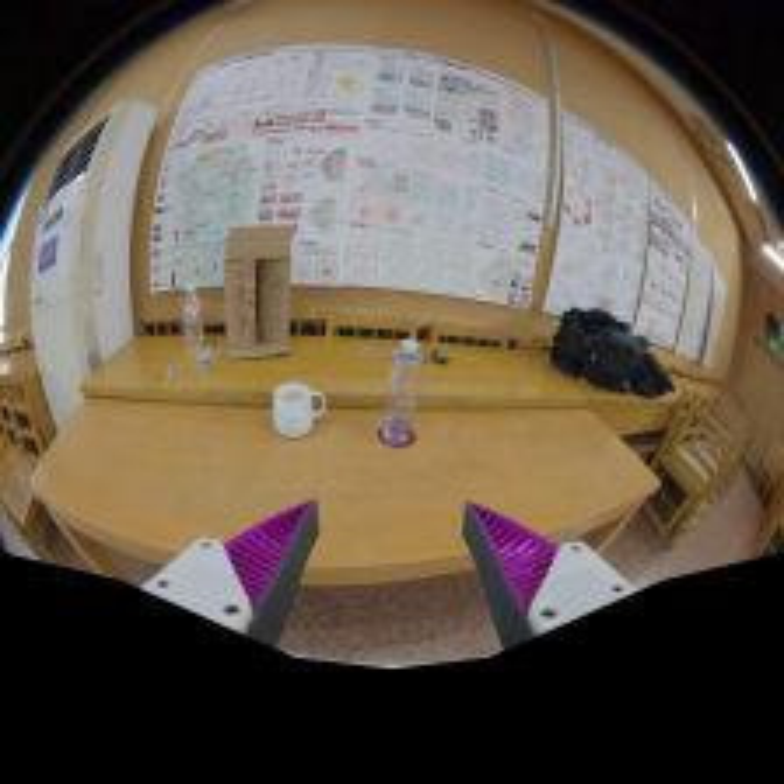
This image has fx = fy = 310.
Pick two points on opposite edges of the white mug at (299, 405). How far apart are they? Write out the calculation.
Physical size ~ 11.1 cm
Edges: (299, 386), (299, 435)
Size in pixels = 435 - 386 = 49 px
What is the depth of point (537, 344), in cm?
137.3
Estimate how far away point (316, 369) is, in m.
0.877
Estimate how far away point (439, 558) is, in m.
0.438
